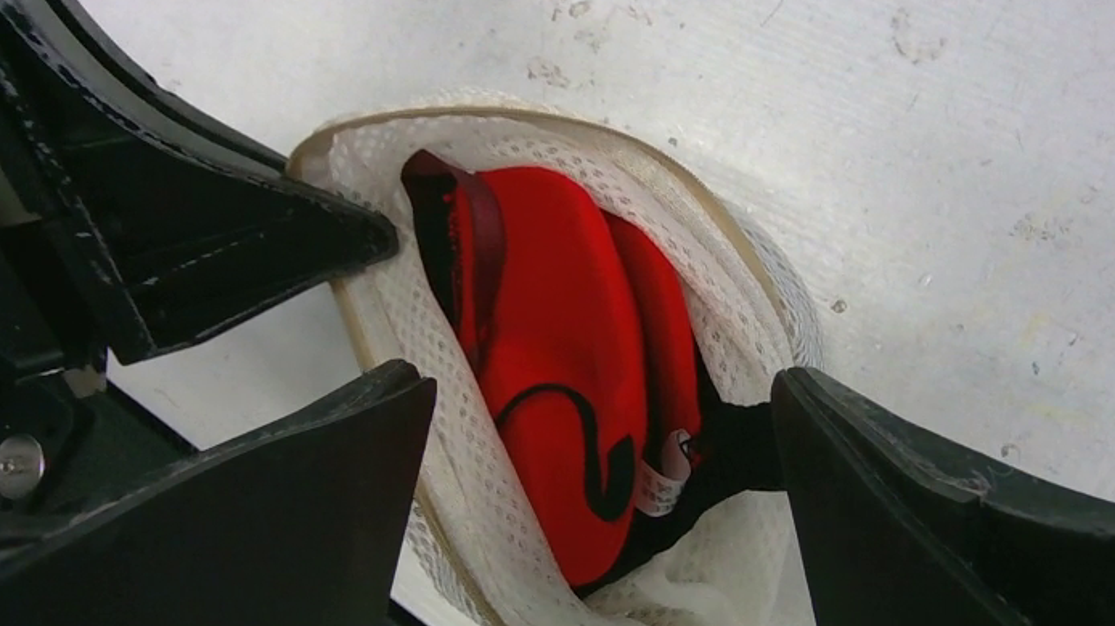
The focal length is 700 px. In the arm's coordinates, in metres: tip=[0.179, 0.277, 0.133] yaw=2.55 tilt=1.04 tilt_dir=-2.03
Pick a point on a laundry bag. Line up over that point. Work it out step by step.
Laundry bag: pixel (704, 610)
Going straight down, the gripper lands at: (627, 378)
Error right in the picture ≈ 0.016 m
Error up in the picture ≈ -0.064 m
Picture right, in the arm's axes = (cos(yaw), sin(yaw)) = (cos(2.55), sin(2.55)) = (-0.830, 0.558)
Picture up, in the arm's axes = (-sin(yaw), cos(yaw)) = (-0.558, -0.830)
Move = error right × picture right + error up × picture up = 0.016 × (-0.830, 0.558) + (-0.064) × (-0.558, -0.830) = (0.022, 0.062) m
Target = tip + move = (0.179, 0.277) + (0.022, 0.062) = (0.201, 0.339) m
Length of the move = √(0.022² + 0.062²) = 0.066 m
Lined up before the move (within 0.02 m)? 0.066 ≥ 0.02, so no
